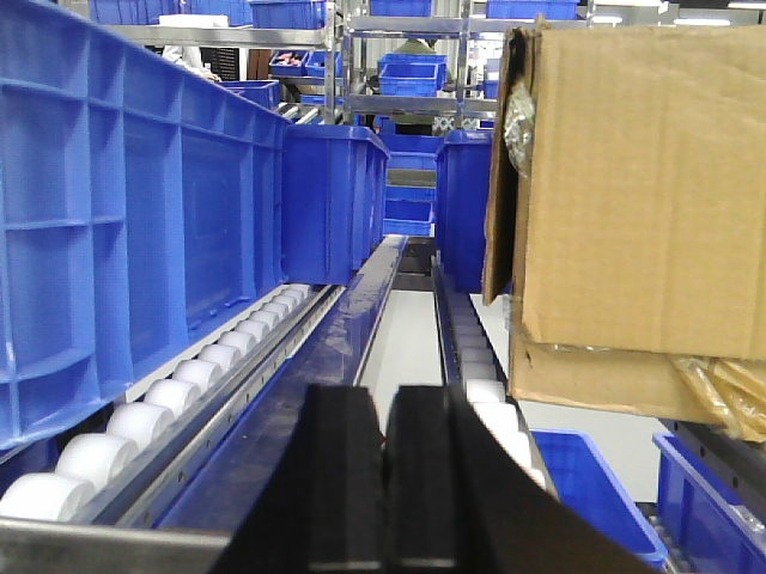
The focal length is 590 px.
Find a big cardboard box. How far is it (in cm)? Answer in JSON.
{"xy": [639, 311], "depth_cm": 29.8}
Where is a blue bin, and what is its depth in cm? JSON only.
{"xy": [333, 176], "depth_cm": 62.7}
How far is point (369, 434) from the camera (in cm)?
9.1
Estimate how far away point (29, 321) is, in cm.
23.3
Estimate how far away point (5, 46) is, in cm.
21.2
